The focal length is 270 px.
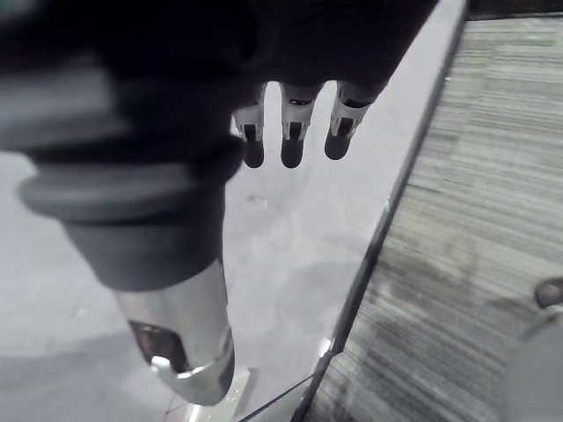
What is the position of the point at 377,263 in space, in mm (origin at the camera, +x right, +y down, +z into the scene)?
(256, 106, 657)

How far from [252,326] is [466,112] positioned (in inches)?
26.15

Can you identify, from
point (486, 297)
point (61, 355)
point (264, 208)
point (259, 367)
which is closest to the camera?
point (61, 355)

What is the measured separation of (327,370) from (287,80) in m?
0.753

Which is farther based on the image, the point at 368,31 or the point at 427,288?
the point at 427,288

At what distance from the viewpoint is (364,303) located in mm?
657

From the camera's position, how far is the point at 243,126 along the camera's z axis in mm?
146

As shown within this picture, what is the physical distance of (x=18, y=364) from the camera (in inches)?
6.73

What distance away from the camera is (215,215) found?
0.067 metres

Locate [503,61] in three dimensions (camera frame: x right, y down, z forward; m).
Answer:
(0.513, -0.358, 0.583)

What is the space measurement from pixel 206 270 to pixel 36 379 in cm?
21.1

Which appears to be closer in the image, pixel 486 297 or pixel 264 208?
pixel 264 208

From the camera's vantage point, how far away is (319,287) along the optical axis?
1.670ft

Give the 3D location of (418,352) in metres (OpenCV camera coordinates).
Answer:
(0.309, 0.284, 0.569)

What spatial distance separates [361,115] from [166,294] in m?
0.125

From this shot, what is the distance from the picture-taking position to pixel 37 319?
0.571 feet

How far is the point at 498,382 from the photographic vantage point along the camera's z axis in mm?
483

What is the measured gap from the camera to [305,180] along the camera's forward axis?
0.384 m

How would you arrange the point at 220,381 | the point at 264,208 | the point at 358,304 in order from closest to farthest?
the point at 220,381 → the point at 264,208 → the point at 358,304

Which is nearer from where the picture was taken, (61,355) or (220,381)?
(220,381)

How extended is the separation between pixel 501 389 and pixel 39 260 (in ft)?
2.326

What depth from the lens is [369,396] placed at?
607mm

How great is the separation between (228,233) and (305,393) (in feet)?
1.660
